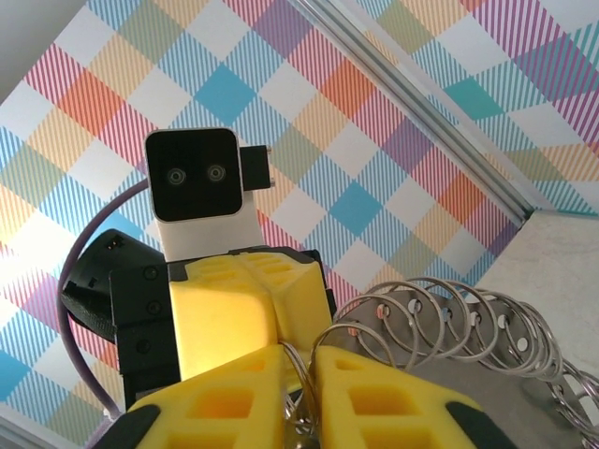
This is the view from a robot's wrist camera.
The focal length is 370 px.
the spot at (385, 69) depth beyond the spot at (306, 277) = 61.6 cm
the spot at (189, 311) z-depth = 10.6 cm
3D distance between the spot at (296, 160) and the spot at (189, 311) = 66.0 cm
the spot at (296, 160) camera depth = 74.6 cm
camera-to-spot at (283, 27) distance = 71.0 cm
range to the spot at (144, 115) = 69.1 cm
